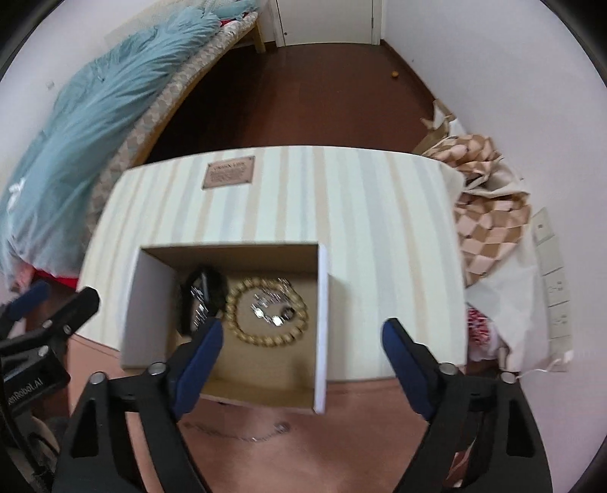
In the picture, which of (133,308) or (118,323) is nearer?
(133,308)

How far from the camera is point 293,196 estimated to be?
0.879 feet

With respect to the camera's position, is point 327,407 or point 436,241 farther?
point 436,241

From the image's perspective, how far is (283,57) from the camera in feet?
4.340

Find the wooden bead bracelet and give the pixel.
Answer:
(242, 330)

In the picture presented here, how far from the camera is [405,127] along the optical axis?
2.938 feet

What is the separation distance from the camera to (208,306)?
202 millimetres

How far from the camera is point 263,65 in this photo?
128.3cm

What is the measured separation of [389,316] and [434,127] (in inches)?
28.59

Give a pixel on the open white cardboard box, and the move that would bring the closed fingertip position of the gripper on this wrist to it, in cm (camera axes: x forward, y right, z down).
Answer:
(322, 303), offset (2.2, 1.2, -0.6)

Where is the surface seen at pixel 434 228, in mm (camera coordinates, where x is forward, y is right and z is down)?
(235, 151, -34)

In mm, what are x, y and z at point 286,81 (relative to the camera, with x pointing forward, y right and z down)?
(1135, -94, -1084)

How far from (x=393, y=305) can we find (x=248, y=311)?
0.143 metres

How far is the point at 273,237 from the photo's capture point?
25.2cm

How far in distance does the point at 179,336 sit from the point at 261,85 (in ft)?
4.852

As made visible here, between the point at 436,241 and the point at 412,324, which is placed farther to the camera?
the point at 436,241

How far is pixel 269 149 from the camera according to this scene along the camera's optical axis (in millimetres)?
301

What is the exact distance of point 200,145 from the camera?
0.979 m

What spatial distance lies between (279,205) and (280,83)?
132.6 centimetres
